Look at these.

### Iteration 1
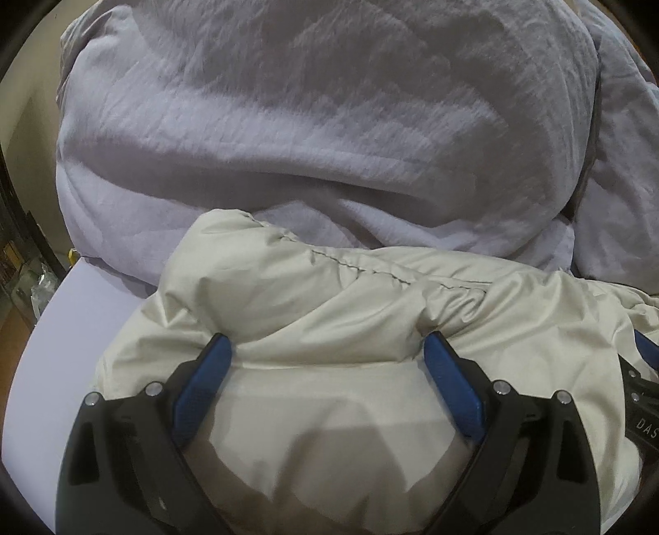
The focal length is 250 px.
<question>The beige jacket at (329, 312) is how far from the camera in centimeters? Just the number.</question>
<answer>9.9</answer>

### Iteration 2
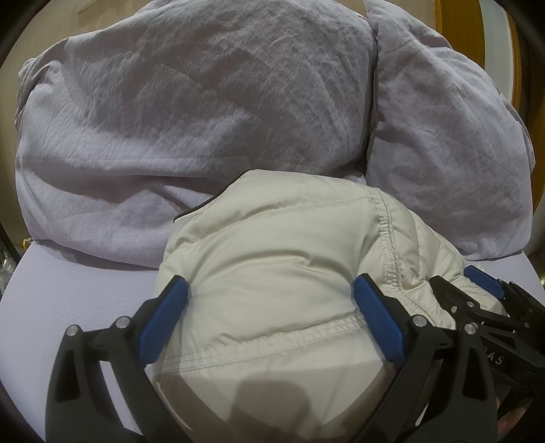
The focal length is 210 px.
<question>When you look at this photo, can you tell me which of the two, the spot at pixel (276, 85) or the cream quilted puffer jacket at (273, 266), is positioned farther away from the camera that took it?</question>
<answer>spot at pixel (276, 85)</answer>
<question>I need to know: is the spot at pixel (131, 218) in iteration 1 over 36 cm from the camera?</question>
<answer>No</answer>
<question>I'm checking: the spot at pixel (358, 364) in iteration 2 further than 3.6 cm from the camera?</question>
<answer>Yes</answer>
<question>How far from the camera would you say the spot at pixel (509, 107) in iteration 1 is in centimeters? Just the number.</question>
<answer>8.9</answer>
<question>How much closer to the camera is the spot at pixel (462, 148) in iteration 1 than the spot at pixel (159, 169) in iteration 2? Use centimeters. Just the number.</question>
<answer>6.1</answer>
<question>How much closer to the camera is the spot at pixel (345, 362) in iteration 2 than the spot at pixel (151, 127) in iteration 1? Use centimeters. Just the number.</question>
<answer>3.7</answer>
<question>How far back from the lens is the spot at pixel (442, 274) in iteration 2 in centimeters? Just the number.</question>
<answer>13.2</answer>
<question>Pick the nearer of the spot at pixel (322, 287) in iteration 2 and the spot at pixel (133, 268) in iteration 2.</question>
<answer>spot at pixel (322, 287) in iteration 2</answer>
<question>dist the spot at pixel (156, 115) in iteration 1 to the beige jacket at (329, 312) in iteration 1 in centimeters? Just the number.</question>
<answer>16.2</answer>
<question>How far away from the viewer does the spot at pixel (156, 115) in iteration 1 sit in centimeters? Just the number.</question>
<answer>11.3</answer>
